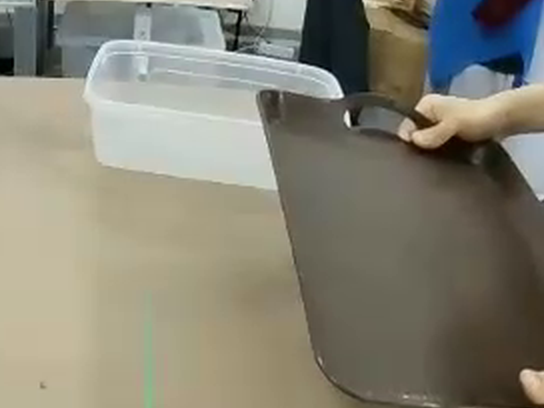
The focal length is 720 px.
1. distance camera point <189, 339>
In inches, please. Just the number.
26.2
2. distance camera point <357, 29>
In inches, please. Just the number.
112.7
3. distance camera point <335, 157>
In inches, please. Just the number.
27.2
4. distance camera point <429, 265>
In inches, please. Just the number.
22.7
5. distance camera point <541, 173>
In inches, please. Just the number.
109.4
